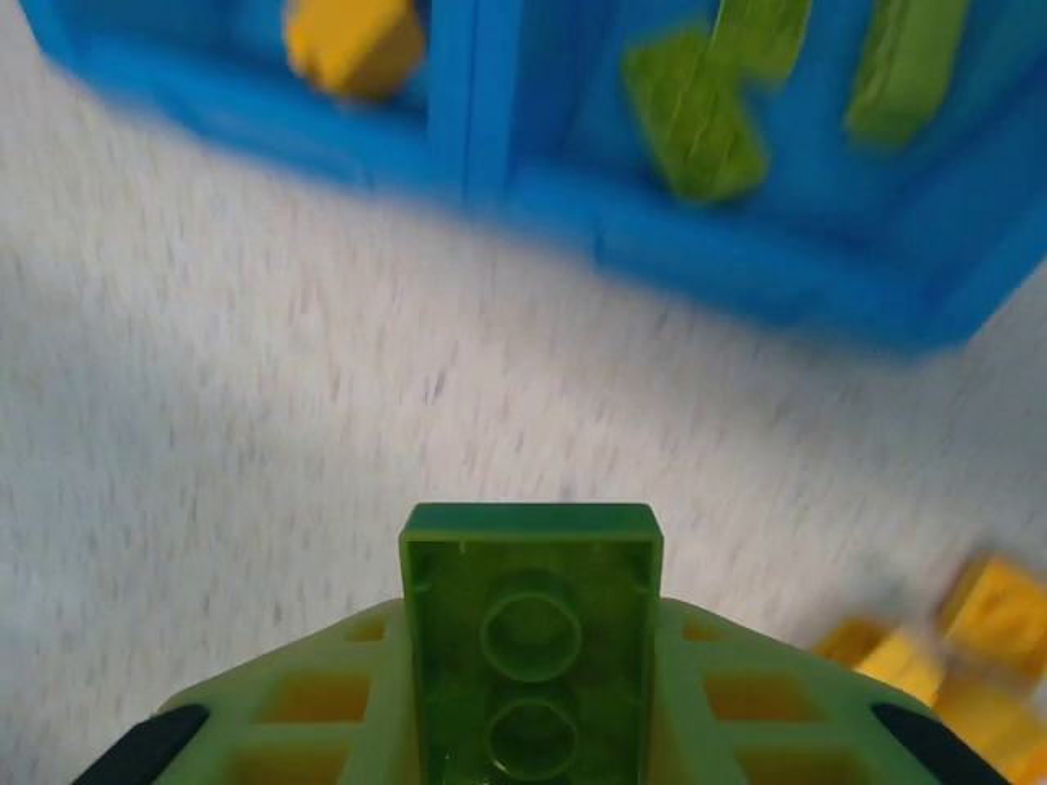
Prompt: How long is the small green brick near x=684, y=97? I need it in centimeters. Just the number.
Response: 6

Prompt: Before I do anything, I need to know how wide the small green brick near x=684, y=97 is. I need it in centimeters. Just the number.
Response: 4

